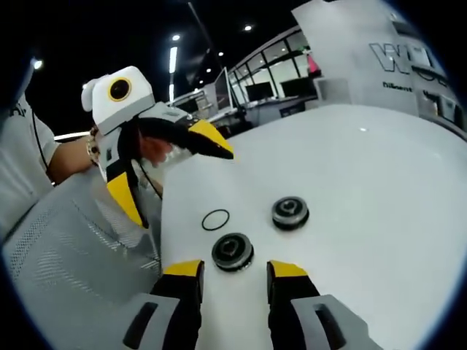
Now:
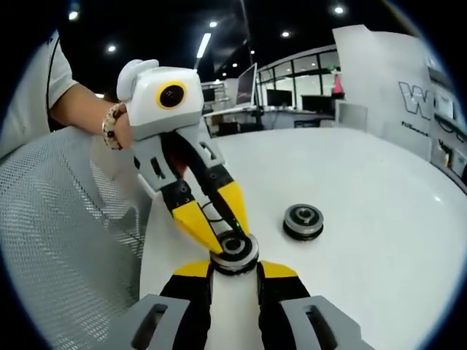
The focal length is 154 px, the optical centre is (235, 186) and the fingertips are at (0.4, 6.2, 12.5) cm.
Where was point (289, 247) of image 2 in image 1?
[280, 237]
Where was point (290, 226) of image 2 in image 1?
[277, 220]
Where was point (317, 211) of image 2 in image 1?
[300, 200]
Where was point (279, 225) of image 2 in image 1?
[269, 219]
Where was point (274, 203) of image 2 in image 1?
[264, 197]
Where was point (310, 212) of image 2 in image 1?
[293, 203]
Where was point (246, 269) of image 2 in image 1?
[243, 265]
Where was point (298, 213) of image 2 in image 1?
[282, 206]
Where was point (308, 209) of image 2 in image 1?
[291, 201]
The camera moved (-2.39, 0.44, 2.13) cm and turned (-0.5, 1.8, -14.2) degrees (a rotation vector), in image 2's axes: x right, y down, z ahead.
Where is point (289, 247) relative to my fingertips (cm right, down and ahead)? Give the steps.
In image 1: (280, 237)
Lens distortion: too large to triangulate
Depth by eye ≈ 13.4 cm
Right of the camera ≈ 5.2 cm
Down from the camera ≈ 5.9 cm
From the fingertips = (right, down, depth) - fingertips = (5.2, 5.9, 13.4) - (0.4, 6.2, 12.5) = (4.8, -0.3, 0.9) cm
Between the fingers? maybe
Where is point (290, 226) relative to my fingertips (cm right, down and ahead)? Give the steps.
In image 1: (277, 220)
Lens distortion: too large to triangulate
Depth by eye ≈ 13.8 cm
Right of the camera ≈ 5.3 cm
Down from the camera ≈ 3.8 cm
From the fingertips = (right, down, depth) - fingertips = (5.3, 3.8, 13.8) - (0.4, 6.2, 12.5) = (4.9, -2.4, 1.3) cm
Between the fingers? no
